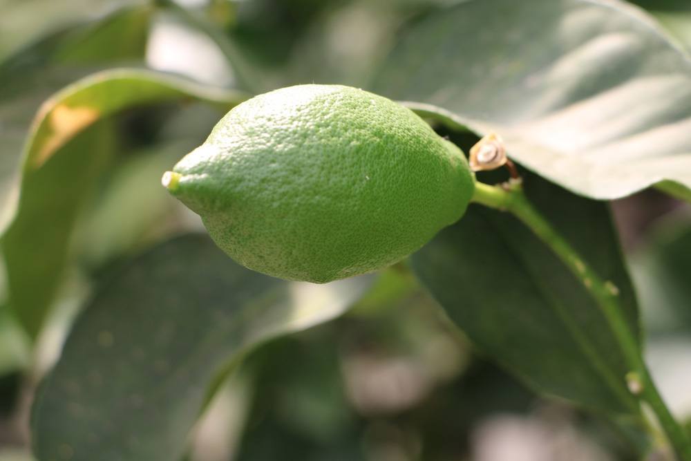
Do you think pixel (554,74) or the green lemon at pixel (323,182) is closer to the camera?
The green lemon at pixel (323,182)
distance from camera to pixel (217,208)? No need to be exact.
~25 cm
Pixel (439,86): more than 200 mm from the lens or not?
Yes
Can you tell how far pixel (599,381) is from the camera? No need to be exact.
~33 cm
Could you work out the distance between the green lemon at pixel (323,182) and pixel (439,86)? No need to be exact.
~11 cm
